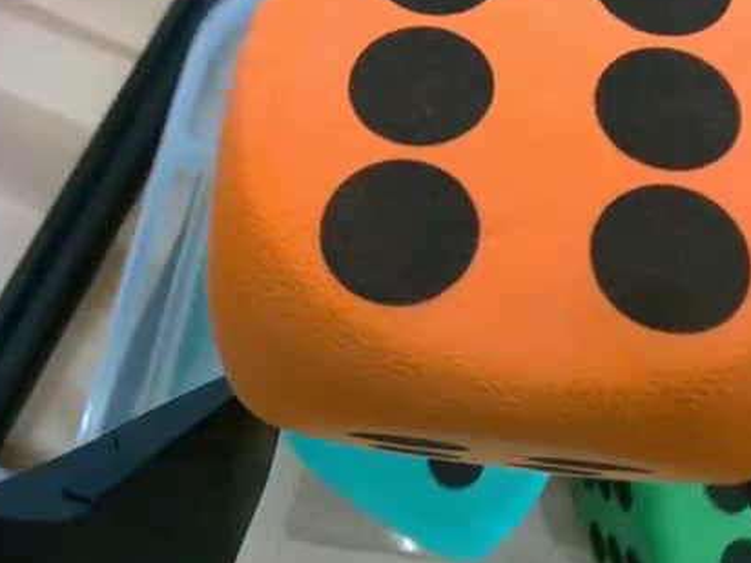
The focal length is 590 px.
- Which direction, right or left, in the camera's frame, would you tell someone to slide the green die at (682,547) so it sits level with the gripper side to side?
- Left.
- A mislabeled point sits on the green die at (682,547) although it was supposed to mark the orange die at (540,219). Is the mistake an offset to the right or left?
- Right.
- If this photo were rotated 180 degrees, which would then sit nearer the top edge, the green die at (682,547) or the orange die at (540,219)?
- The green die.
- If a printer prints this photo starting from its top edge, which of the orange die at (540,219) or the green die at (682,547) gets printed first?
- The orange die.
